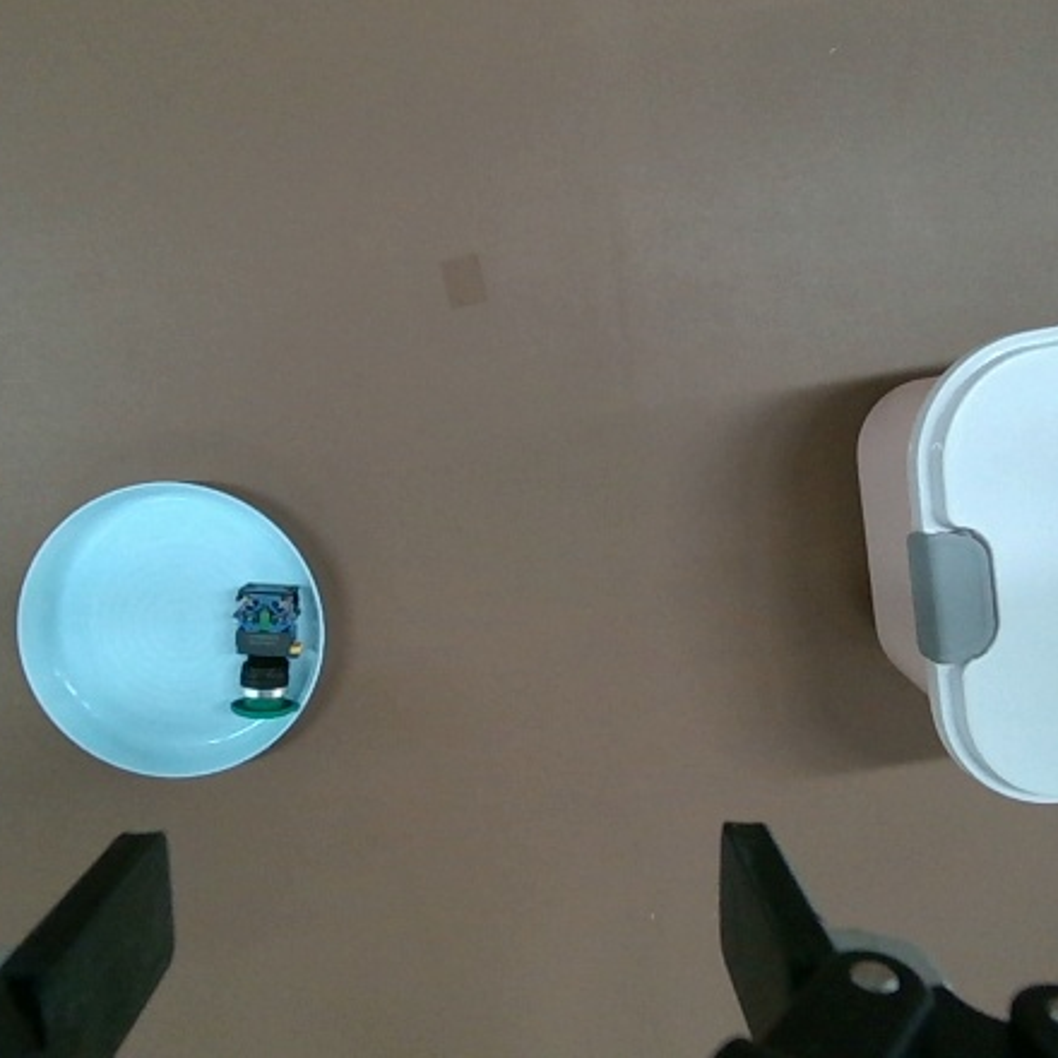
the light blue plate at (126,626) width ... 18.5 centimeters
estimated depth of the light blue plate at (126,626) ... 58.1 centimeters
